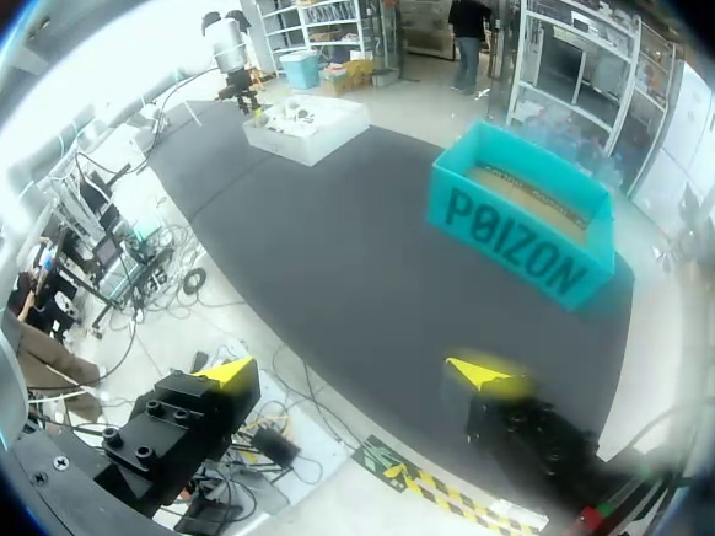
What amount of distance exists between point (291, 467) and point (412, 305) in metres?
0.913

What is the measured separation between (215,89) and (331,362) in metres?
5.183

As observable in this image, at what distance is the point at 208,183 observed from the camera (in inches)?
30.87

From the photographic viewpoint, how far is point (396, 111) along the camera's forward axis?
2.504 metres

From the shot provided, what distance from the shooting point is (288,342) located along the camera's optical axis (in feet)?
1.506

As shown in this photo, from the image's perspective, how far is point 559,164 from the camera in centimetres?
45.6

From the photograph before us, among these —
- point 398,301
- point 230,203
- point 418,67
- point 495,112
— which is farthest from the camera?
point 418,67

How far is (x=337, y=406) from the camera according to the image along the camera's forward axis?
1.054 meters

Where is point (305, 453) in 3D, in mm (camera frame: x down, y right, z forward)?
(767, -214, 860)

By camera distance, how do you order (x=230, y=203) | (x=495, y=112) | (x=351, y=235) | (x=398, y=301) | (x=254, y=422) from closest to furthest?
1. (x=398, y=301)
2. (x=351, y=235)
3. (x=230, y=203)
4. (x=254, y=422)
5. (x=495, y=112)

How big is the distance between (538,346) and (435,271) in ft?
0.867

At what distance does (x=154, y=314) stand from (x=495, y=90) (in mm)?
3730

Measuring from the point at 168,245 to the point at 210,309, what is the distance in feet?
2.520

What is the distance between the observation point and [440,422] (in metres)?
0.355

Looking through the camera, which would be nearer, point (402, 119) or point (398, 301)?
point (398, 301)

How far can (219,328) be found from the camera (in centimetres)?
131.5

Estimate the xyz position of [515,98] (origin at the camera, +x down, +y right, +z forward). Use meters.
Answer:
(-1.802, 1.694, 1.944)

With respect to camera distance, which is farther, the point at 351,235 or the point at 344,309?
the point at 351,235

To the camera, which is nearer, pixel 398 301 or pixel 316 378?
pixel 398 301

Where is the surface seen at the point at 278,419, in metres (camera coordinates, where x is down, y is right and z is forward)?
(0.649, -0.337, 0.936)

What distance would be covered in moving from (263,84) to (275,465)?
565.6 centimetres

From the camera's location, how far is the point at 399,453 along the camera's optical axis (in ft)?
2.990

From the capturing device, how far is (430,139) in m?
2.140
